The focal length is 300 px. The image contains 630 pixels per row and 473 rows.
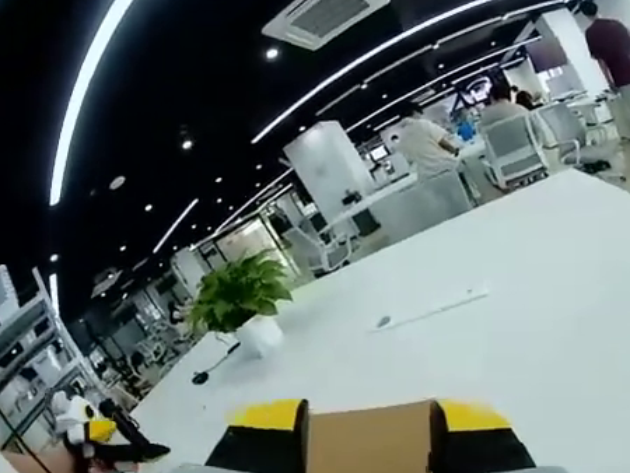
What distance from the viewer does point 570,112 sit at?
6.490ft

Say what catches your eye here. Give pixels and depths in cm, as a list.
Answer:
- box [371,470]: 19.8 cm

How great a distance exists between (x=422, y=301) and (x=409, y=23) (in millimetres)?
4096

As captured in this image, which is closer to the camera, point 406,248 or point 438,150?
point 406,248

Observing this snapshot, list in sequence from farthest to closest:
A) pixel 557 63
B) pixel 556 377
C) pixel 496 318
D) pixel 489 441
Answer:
pixel 557 63 > pixel 496 318 > pixel 556 377 > pixel 489 441

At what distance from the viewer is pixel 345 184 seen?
5733 mm

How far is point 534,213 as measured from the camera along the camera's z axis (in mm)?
655

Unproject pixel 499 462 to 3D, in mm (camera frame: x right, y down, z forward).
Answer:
(50, 63, 52)

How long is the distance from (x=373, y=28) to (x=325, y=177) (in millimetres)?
3228

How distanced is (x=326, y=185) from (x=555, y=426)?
5.85m

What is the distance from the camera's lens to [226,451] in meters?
0.06

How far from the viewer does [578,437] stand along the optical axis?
143 mm

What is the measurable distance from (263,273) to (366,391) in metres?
0.55

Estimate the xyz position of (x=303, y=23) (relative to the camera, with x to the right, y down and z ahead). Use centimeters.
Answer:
(-17.6, -182.8, 202.8)

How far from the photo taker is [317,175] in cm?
591.9

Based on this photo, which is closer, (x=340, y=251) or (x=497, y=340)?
(x=497, y=340)

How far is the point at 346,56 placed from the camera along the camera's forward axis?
3.50 metres

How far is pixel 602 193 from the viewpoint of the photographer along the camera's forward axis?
0.48 metres
